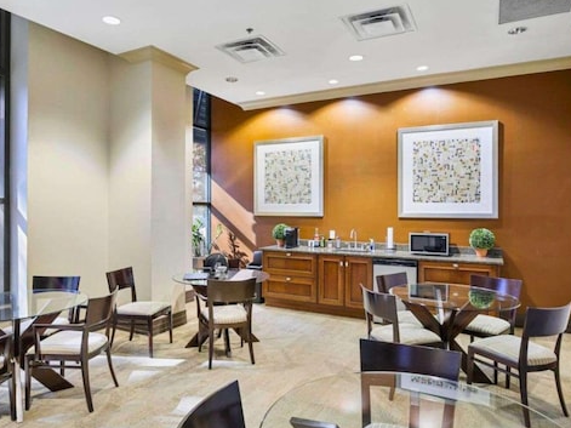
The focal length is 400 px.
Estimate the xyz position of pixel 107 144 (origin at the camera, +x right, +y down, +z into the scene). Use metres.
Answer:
(-2.13, -0.83, 4.71)

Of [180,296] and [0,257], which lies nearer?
[0,257]

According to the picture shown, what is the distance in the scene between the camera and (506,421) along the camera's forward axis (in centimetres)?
237

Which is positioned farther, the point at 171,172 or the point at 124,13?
the point at 171,172

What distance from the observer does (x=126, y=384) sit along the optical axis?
323cm

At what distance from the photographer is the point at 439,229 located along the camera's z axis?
5.32m

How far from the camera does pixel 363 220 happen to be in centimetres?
580

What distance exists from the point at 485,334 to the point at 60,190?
4356 millimetres

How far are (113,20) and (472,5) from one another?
3177 millimetres

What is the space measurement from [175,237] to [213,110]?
3.00 m

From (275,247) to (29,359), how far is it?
351 centimetres

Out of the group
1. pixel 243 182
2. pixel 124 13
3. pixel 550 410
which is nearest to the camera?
pixel 550 410

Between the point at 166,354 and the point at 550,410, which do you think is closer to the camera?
the point at 550,410

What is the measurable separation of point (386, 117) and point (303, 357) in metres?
3.45

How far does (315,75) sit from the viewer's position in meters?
5.20

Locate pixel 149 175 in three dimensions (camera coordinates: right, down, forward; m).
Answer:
(-1.52, -0.44, 4.44)

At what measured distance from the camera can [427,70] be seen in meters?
5.01

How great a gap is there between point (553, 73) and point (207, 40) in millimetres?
4001

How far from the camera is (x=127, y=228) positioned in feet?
15.1

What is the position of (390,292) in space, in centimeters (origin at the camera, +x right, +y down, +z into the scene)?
(93, 69, 359)

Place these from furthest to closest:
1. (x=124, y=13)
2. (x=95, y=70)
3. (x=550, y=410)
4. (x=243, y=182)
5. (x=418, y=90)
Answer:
1. (x=243, y=182)
2. (x=418, y=90)
3. (x=95, y=70)
4. (x=124, y=13)
5. (x=550, y=410)

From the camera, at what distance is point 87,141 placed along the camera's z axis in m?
4.49

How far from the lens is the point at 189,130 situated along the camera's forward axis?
556 centimetres
